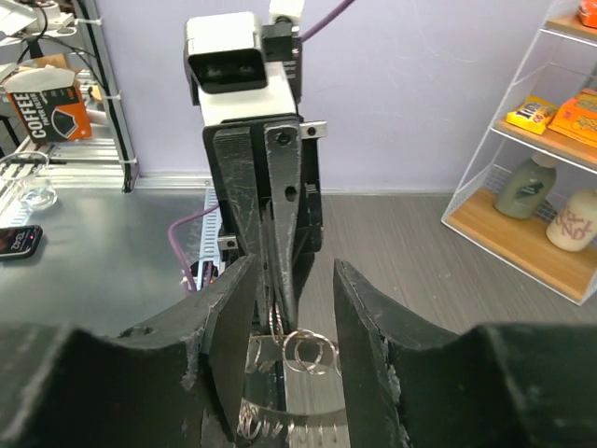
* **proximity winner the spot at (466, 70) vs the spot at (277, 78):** spot at (277, 78)
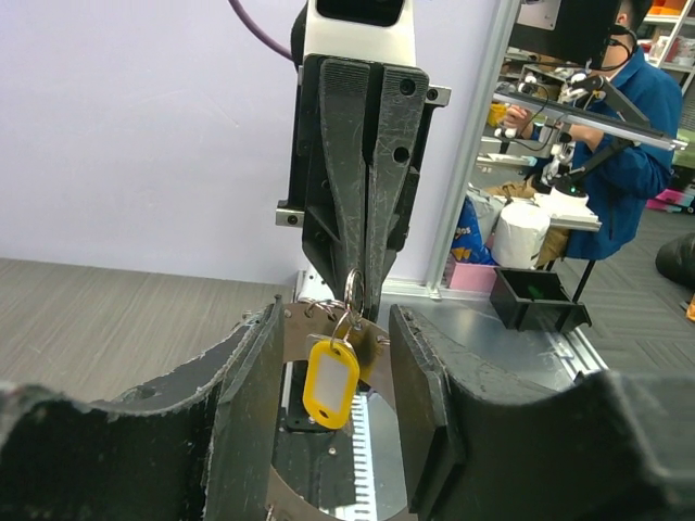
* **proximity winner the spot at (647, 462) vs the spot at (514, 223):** spot at (647, 462)
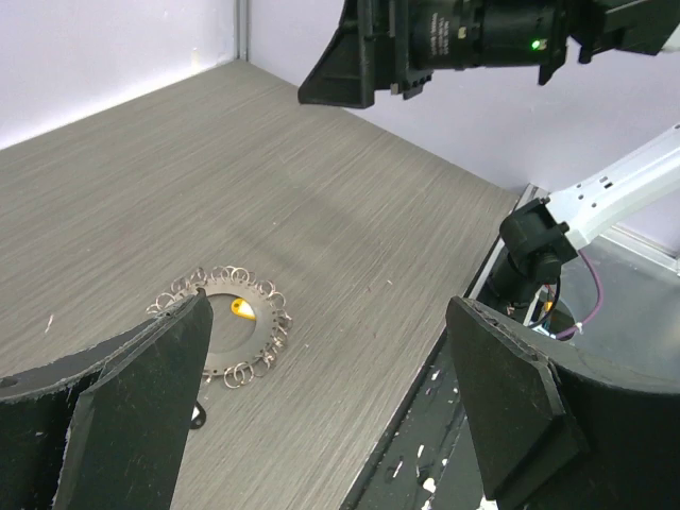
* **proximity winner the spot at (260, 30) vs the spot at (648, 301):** spot at (648, 301)
